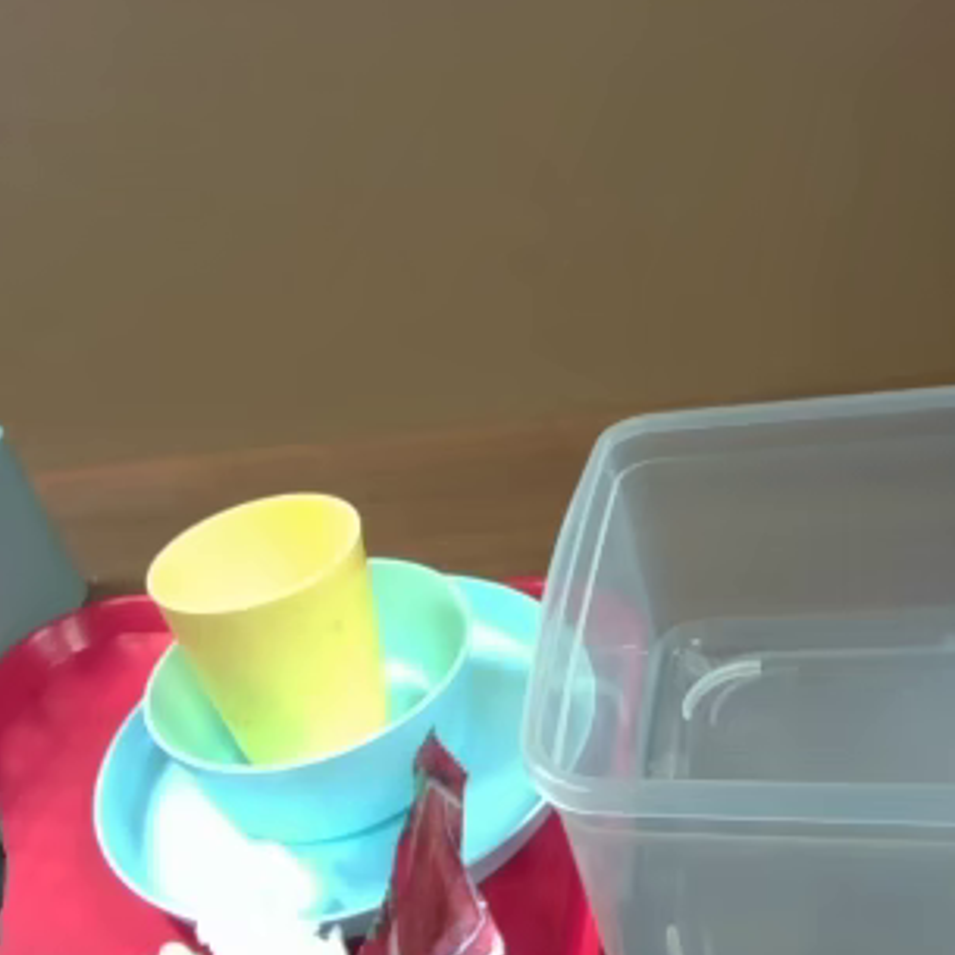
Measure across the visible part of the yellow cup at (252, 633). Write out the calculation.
Physical span ~ 6.5 cm
Opposite edges: (178, 647), (375, 611)
Apparent span = sqrt((375 - 178)**2 + (647 - 611)**2) = 200 px
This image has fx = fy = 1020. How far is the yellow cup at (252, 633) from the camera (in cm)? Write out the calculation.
Depth = focal length * physical span / apparent span = 1020 * 6.5 / 200 = 33.1 cm
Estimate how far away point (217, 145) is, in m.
0.595
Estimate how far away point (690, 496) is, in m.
0.365
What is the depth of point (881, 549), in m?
0.364
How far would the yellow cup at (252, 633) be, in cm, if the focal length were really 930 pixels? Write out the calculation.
Depth = focal length * physical span / apparent span = 930 * 6.5 / 200 = 30.2 cm
